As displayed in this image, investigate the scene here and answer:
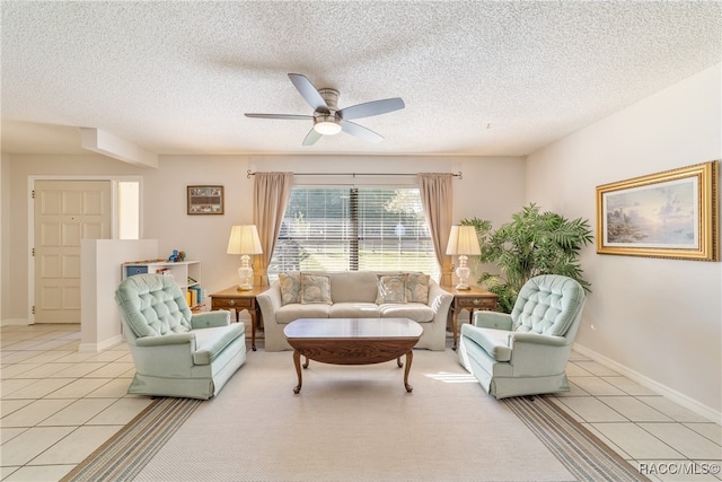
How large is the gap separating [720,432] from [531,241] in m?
2.10

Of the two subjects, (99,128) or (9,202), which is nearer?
(99,128)

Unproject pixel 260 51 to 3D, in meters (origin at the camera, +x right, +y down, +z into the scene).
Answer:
(-0.68, -1.28, 2.09)

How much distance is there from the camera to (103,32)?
1.90 meters

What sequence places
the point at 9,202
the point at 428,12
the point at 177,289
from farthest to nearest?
the point at 9,202, the point at 177,289, the point at 428,12

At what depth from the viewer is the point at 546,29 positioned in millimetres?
1882

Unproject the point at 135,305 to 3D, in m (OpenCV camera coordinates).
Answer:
(-1.87, 0.54, 2.59)

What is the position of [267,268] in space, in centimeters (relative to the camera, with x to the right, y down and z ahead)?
(-138, 40, 459)

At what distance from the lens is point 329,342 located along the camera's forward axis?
2.58 m

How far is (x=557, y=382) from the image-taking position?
258 cm

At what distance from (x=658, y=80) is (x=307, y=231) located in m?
4.08

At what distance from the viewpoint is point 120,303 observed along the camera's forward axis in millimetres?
2549

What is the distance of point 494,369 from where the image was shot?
99.3 inches

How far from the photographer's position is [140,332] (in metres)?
2.53

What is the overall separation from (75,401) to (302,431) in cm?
197

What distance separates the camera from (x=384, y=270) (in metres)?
4.73

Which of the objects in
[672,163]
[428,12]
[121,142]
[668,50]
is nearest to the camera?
[428,12]

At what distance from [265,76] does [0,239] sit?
17.2 ft

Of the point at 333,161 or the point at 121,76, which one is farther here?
the point at 333,161

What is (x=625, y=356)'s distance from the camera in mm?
3012

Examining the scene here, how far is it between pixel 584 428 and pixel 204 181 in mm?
5188

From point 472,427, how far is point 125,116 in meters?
4.26
